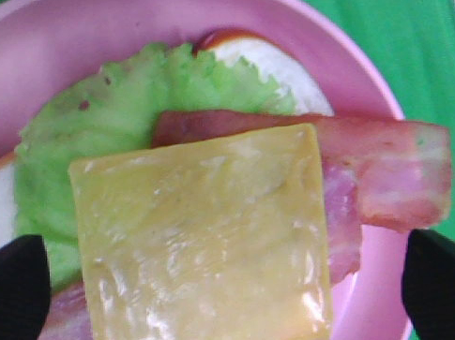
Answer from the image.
Q1. Want the plate near column 50, row 36 farther from the image centre? Push it from which side, right or left?
A1. Right

Q2. If only the right half of the picture were kept, would the part of the plate near column 50, row 36 be cropped out?
A2. Yes

